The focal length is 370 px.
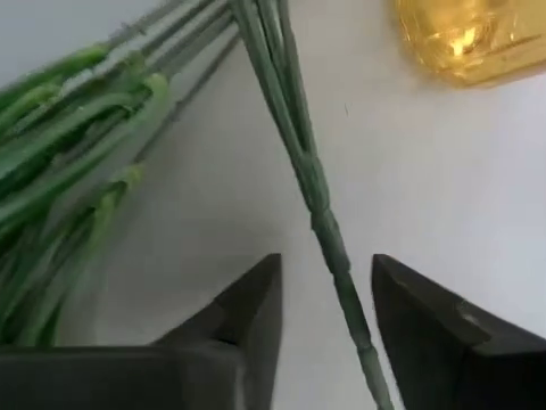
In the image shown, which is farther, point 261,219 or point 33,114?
point 261,219

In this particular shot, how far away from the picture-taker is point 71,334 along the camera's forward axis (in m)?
0.10

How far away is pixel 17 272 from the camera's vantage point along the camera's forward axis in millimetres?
87

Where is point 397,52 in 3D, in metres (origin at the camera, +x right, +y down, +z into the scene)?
(0.044, -0.053, 0.126)

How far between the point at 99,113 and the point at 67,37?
20 millimetres

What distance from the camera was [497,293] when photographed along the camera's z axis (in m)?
0.17

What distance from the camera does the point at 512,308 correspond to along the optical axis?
0.563ft

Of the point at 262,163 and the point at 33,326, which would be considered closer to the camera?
the point at 33,326

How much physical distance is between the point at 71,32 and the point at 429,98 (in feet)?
0.38

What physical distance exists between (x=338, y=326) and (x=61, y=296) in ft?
0.29

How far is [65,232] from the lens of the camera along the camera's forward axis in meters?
0.09

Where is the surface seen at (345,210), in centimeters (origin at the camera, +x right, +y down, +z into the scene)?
(2.5, 0.2, 12.7)

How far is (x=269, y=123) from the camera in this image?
0.11 meters

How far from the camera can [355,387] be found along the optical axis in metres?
0.14

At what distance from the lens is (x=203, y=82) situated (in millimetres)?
103

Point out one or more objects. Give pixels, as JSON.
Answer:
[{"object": "long green stem", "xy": [319, 211]}, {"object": "yellow vase", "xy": [506, 40]}]

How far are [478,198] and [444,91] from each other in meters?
0.05
